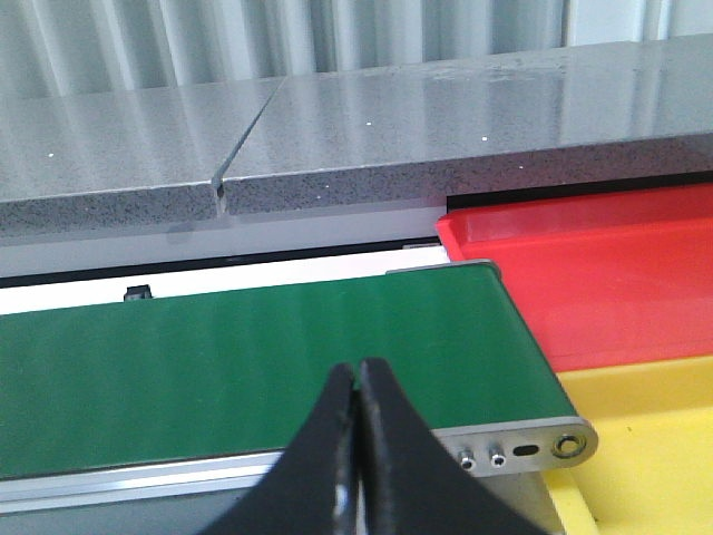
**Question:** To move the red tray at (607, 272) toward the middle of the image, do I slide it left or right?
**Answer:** left

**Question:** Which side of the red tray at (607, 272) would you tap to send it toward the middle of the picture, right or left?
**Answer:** right

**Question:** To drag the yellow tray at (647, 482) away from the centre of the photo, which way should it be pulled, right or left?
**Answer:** right

